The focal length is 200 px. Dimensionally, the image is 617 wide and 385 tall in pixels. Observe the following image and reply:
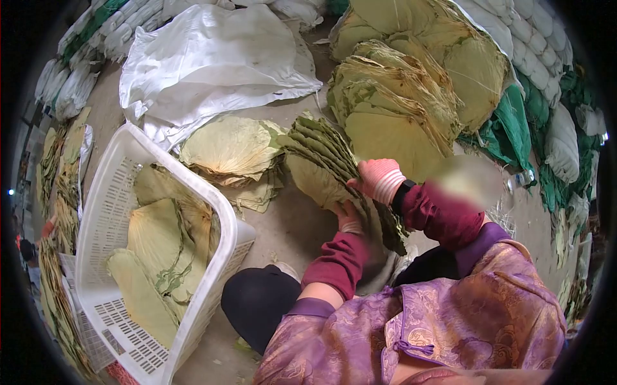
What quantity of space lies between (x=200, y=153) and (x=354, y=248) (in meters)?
0.670

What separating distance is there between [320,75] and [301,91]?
0.472ft

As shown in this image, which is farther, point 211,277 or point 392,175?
point 392,175

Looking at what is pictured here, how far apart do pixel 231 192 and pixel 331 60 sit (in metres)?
0.825

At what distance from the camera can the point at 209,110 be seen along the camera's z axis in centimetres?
76.2

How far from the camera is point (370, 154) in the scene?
73.3 cm

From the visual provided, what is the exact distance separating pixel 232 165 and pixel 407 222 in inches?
23.06

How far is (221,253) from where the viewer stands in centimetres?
31.3

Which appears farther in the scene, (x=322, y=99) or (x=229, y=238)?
(x=322, y=99)

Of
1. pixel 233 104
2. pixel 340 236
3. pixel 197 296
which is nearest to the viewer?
pixel 197 296

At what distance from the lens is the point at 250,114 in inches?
32.28

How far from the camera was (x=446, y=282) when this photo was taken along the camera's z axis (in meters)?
0.250

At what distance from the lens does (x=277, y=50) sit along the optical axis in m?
0.800

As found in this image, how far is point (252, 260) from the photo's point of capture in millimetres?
679

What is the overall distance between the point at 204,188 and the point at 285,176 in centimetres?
42.4

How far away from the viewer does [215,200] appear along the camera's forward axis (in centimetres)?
33.6

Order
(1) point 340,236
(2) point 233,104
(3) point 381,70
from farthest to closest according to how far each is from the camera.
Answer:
1. (2) point 233,104
2. (3) point 381,70
3. (1) point 340,236

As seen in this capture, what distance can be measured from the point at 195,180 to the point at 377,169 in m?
0.369

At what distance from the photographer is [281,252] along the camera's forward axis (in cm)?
69.4

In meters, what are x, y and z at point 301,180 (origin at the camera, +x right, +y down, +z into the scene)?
(-0.036, -0.031, 0.667)

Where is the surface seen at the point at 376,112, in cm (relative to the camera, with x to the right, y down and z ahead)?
(22.7, -27.6, 63.7)

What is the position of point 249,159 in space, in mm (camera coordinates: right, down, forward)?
(-224, -109, 681)

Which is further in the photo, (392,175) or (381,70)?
(381,70)
